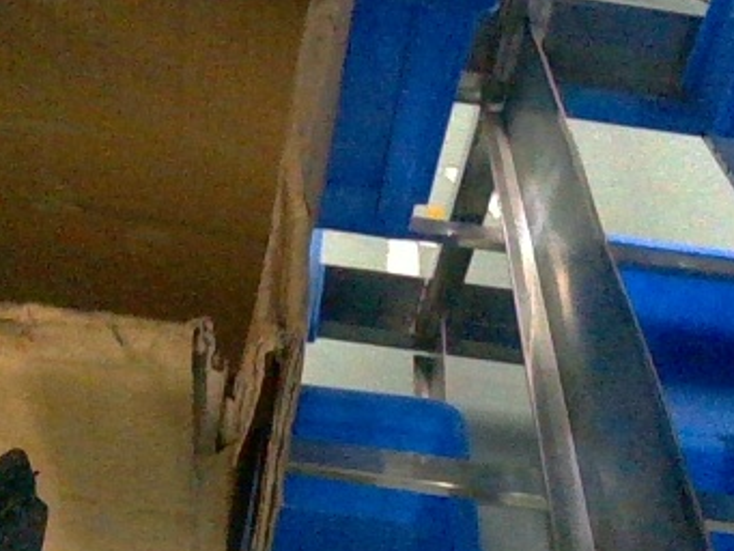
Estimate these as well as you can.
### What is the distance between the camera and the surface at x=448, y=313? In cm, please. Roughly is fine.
113 cm.

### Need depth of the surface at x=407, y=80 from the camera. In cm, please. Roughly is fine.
49 cm.

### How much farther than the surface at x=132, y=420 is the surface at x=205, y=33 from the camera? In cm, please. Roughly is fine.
27 cm.

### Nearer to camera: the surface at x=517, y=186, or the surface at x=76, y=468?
The surface at x=76, y=468.

